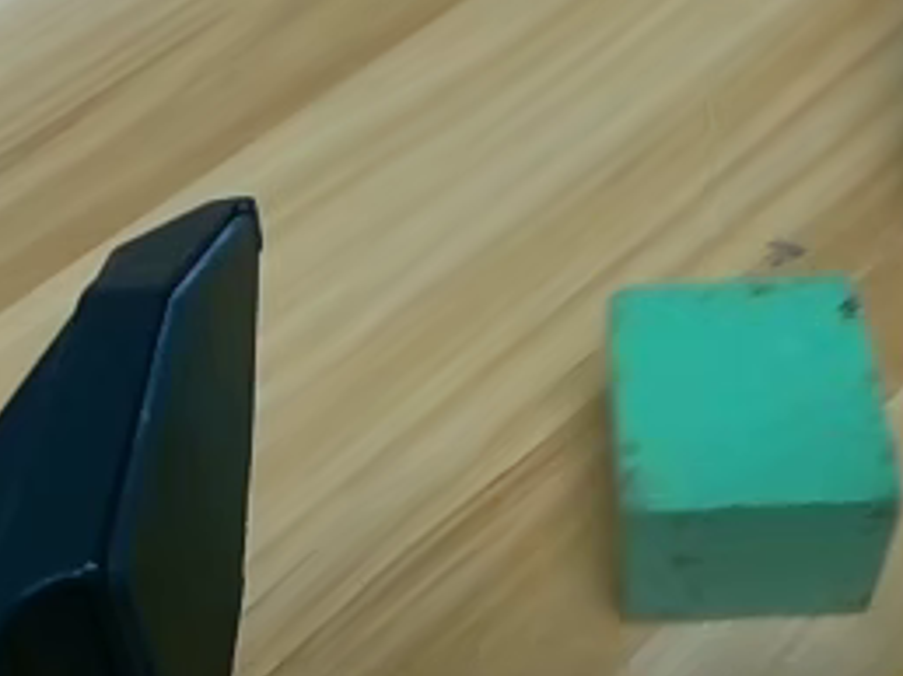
For my lab report, what is the width of the green block at pixel (750, 443) (centimetres)? Digits only.

4.2

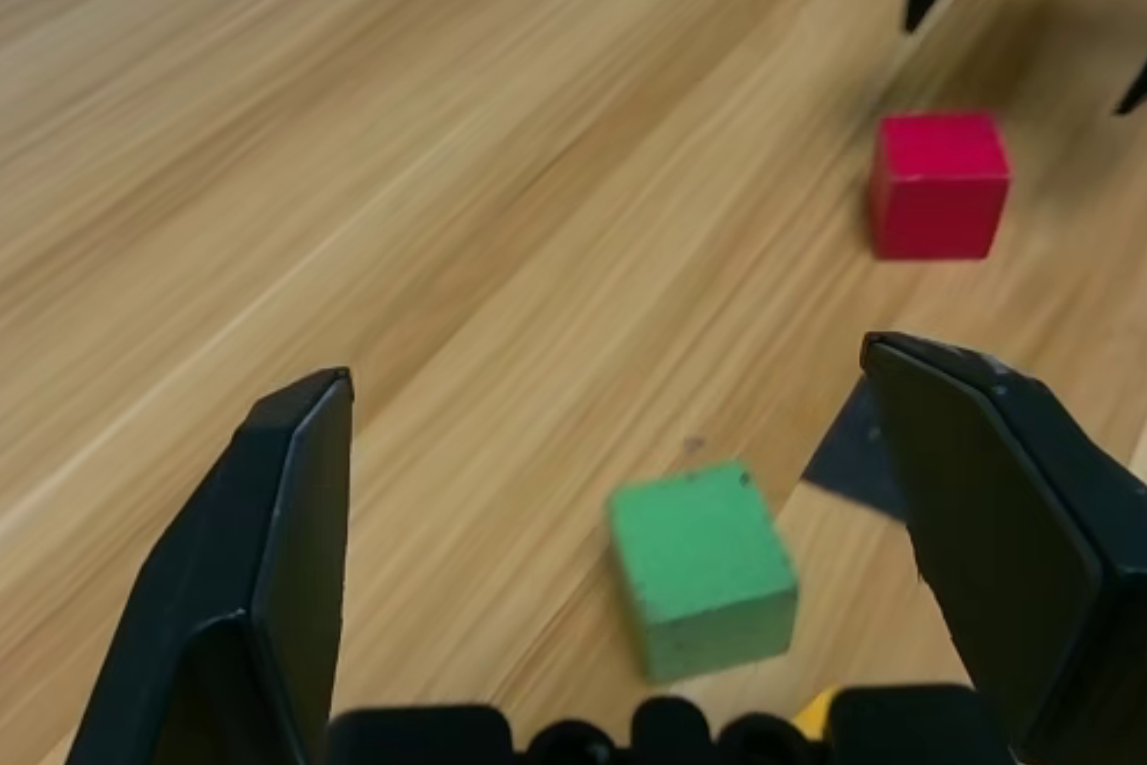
For my lab report, what is the width of the green cube at pixel (703, 571) (centimetres)? Digits only.

4.2

